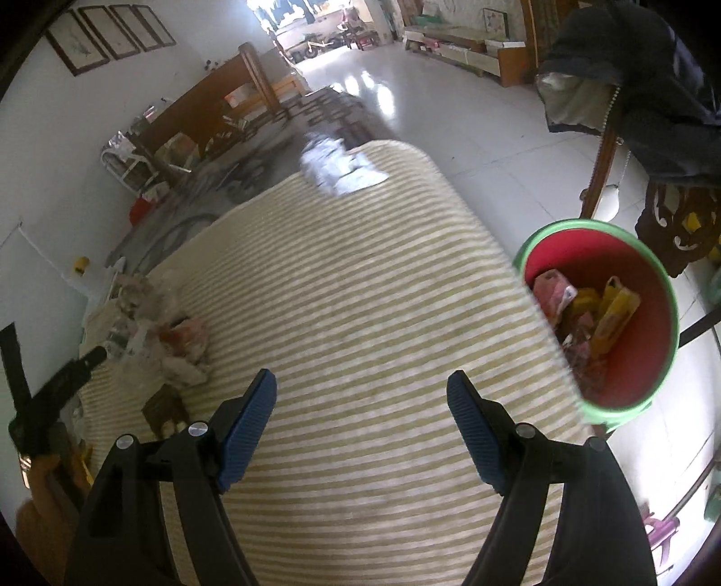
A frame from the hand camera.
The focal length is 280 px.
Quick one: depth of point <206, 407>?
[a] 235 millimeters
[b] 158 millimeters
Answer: [a] 235 millimeters
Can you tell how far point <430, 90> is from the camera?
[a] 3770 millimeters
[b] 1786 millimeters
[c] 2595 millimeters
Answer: [b] 1786 millimeters
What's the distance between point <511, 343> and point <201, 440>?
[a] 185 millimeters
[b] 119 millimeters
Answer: [a] 185 millimeters
